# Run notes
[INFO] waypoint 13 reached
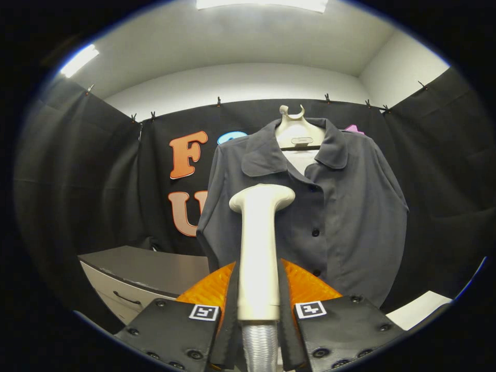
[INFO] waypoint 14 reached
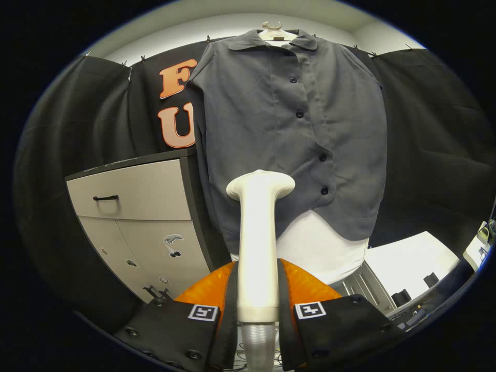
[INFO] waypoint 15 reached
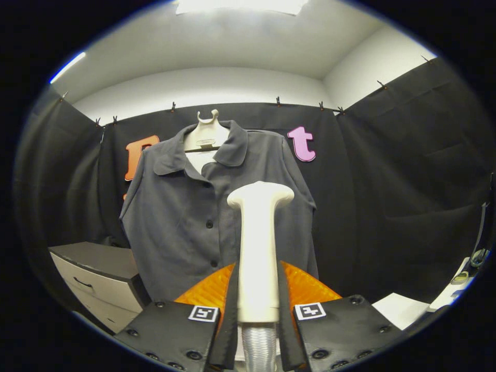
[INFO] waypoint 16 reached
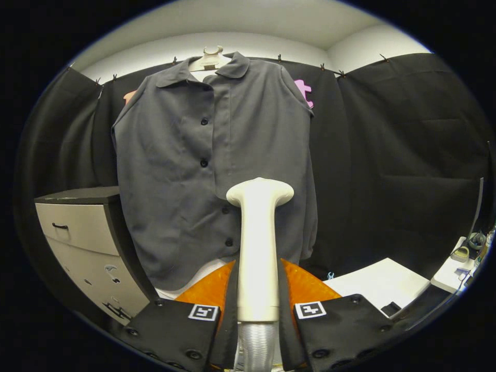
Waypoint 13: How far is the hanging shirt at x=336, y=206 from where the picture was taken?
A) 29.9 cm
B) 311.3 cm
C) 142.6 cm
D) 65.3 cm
A)

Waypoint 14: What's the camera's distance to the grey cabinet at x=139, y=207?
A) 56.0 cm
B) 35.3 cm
B)

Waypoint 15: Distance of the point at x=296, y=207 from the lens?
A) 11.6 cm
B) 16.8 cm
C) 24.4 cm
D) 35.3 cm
D)

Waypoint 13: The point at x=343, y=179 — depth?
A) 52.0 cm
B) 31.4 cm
B)

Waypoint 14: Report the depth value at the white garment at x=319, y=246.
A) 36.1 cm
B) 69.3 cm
A)

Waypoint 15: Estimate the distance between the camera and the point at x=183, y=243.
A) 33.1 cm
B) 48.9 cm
A)

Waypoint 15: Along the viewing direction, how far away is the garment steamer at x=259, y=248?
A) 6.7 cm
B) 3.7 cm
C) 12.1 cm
C)

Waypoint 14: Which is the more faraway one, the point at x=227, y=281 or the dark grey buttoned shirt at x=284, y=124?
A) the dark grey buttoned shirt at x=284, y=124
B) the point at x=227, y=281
A)

